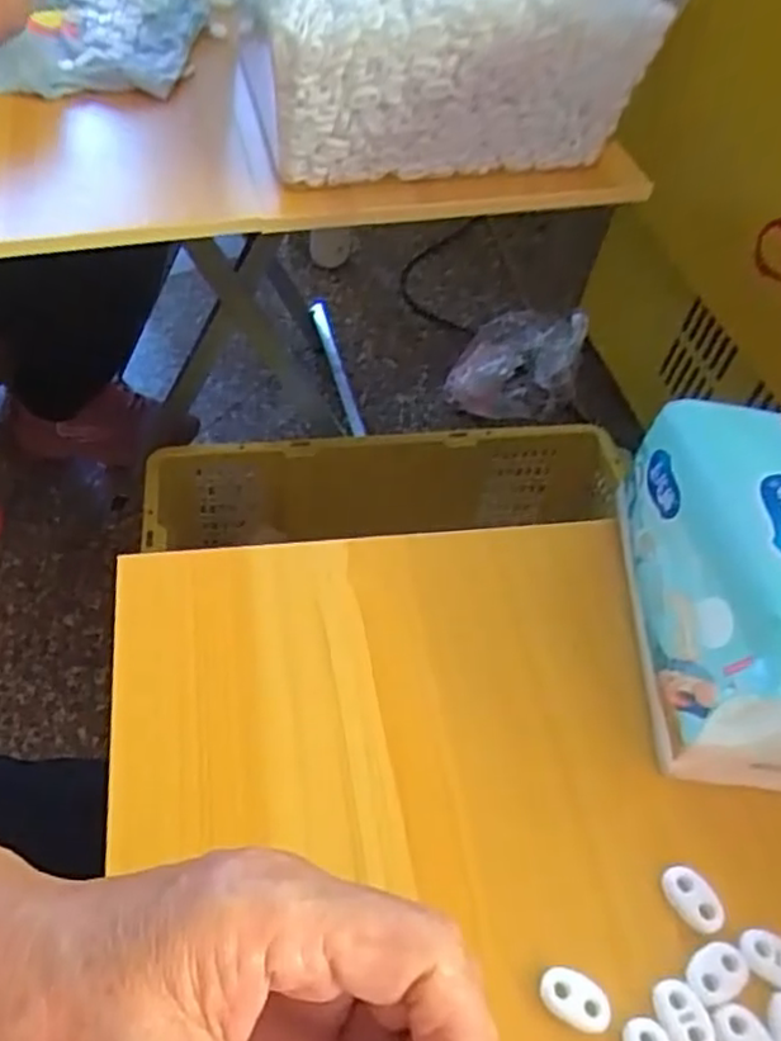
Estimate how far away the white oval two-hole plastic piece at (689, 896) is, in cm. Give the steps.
Edge pixels: (667, 868), (720, 932)
Actual size: about 3.0 cm
Size in the image = sqrt((720 - 667)^2 + (932 - 868)^2) = 83 px
Focal length: about 800 px
Depth = focal length * actual size / size in the image = 800 * 3.0 / 83 = 28.9 cm
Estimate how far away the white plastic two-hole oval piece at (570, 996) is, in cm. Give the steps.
Edge pixels: (539, 979), (611, 1021)
Actual size: about 2.8 cm
Size in the image = sqrt((611 - 539)^2 + (1021 - 979)^2) = 83 px
Depth = focal length * actual size / size in the image = 800 * 2.8 / 83 = 27.0 cm
